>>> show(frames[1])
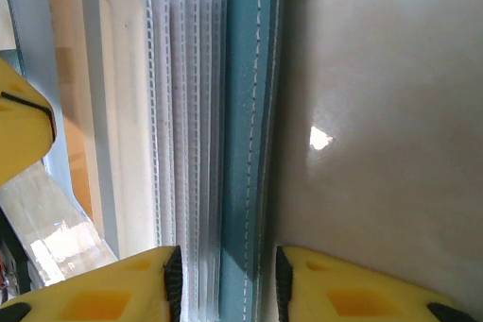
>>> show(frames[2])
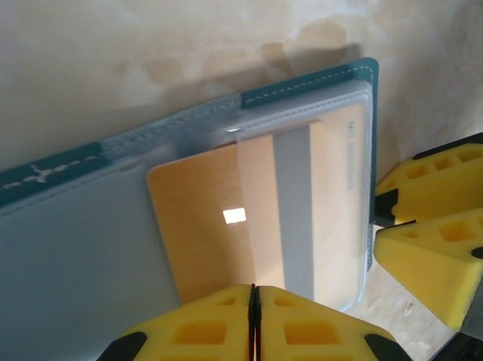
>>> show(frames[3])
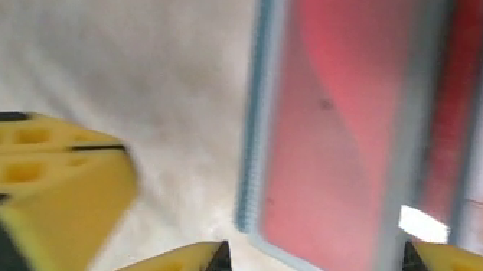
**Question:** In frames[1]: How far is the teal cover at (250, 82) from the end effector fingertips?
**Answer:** 0.047 meters, roughly.

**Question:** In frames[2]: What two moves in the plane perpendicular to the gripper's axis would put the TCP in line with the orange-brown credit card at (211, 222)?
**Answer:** Move the gripper 0.013 meters left and 0.023 meters up.

